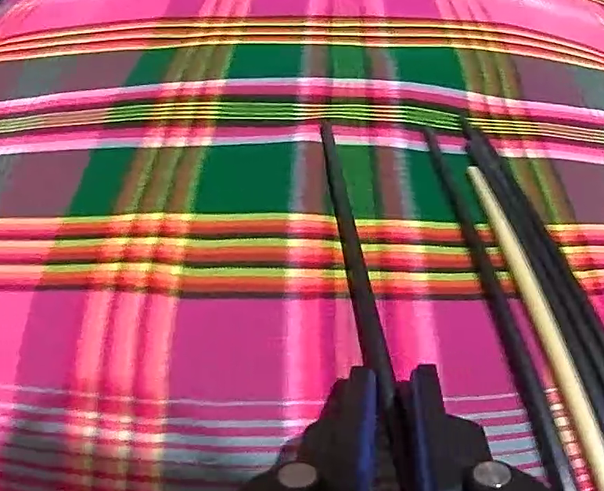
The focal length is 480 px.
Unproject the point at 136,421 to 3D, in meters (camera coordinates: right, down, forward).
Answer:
(-0.045, 0.046, 0.117)

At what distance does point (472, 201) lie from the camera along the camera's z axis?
0.542 ft

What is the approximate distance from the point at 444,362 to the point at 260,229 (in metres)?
0.07

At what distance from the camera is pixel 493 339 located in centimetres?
13.3

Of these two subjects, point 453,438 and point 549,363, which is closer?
point 453,438

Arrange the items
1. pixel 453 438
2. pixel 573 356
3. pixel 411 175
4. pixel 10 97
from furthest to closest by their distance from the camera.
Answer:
pixel 10 97 → pixel 411 175 → pixel 573 356 → pixel 453 438

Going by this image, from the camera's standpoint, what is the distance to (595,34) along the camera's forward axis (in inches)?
10.23

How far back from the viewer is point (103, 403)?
4.71 inches

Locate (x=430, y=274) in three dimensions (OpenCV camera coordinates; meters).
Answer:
(0.040, 0.009, 0.147)

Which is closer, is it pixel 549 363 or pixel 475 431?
pixel 475 431

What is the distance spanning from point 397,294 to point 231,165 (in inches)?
3.00

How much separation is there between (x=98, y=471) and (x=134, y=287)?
56mm

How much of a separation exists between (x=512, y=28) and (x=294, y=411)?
241mm

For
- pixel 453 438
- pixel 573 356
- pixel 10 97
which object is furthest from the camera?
pixel 10 97

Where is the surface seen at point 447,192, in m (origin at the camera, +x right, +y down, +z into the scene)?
(0.052, -0.019, 0.167)

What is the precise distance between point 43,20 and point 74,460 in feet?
0.87

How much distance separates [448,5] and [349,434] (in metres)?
0.26

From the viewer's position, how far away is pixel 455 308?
0.14m

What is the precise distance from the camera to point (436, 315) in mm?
138

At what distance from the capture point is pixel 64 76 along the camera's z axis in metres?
0.21

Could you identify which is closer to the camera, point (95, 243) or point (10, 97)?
point (95, 243)

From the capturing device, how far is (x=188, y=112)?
0.626 ft

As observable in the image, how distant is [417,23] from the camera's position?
23.8 cm
